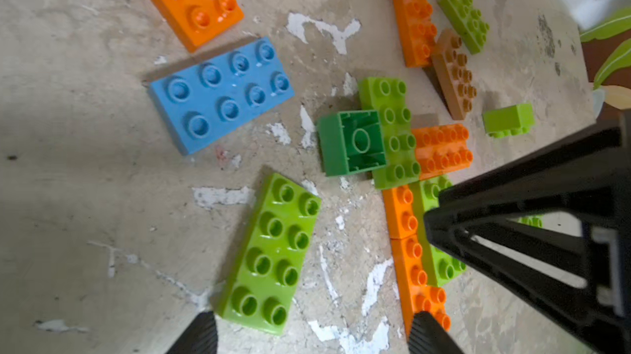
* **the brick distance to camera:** 155 mm
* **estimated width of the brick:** 32 mm
